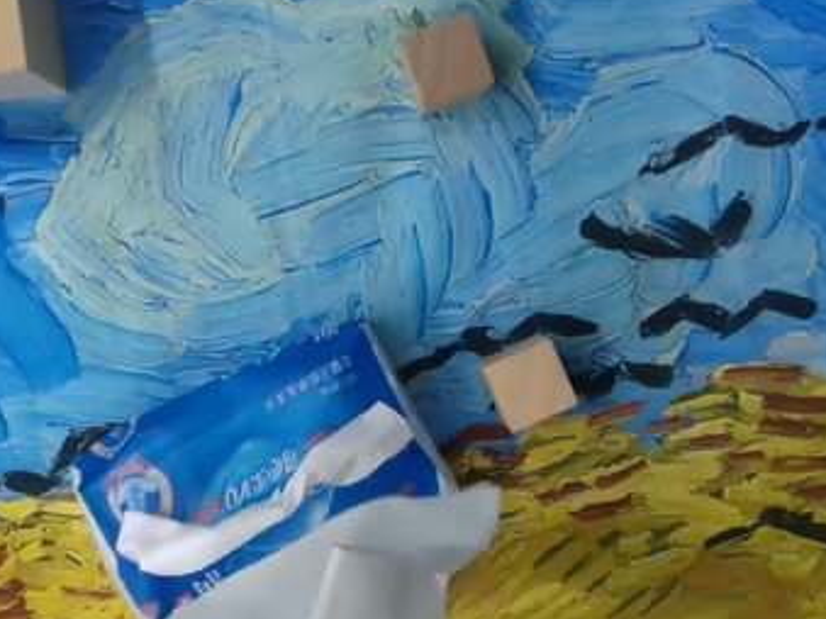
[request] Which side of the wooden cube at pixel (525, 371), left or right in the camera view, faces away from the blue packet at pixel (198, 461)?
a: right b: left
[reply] a
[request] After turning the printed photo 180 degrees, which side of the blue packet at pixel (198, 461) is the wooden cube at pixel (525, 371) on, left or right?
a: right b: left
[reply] b
